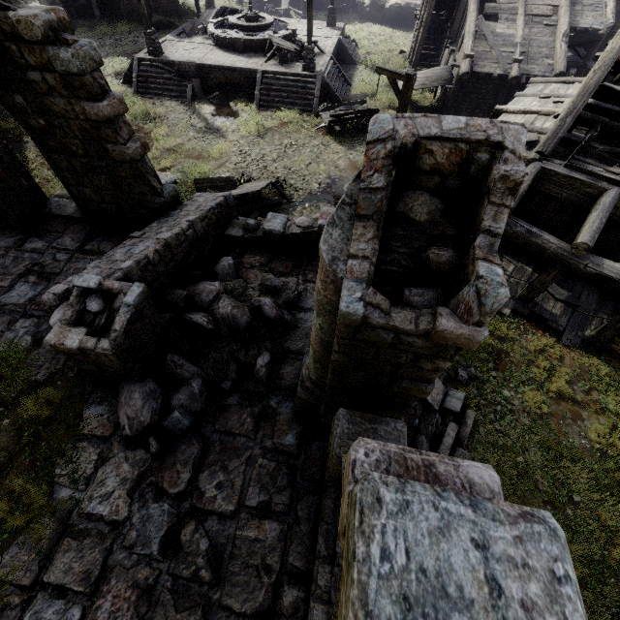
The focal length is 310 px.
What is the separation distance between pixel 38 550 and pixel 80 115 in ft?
29.0

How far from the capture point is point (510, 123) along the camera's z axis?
259 centimetres

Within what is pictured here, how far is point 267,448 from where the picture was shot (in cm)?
619

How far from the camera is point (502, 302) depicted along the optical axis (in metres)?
2.50

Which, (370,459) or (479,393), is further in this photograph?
(479,393)

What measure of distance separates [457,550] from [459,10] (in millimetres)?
28949

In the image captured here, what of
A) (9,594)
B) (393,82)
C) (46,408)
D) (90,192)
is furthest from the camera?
(393,82)

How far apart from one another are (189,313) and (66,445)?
347 cm

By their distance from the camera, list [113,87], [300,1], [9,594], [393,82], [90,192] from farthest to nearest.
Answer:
[300,1]
[113,87]
[393,82]
[90,192]
[9,594]

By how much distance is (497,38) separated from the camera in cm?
1688

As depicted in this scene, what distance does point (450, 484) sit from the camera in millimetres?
1836

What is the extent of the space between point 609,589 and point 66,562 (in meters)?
9.51

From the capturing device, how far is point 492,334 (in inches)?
375

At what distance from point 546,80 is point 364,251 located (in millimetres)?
19087

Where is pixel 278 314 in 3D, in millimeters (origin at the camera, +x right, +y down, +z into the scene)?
(-780, 108, 7680)

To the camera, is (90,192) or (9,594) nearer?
(9,594)

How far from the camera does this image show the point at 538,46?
54.6ft

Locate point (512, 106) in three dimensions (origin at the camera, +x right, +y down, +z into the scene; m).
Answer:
(8.42, -8.46, 12.87)

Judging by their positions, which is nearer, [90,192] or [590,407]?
[590,407]

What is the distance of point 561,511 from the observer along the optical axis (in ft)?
21.0

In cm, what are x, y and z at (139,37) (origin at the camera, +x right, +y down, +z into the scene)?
(-1481, -2361, 2684)

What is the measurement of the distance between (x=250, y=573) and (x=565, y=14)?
2722 centimetres

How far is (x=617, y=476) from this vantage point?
6871 millimetres
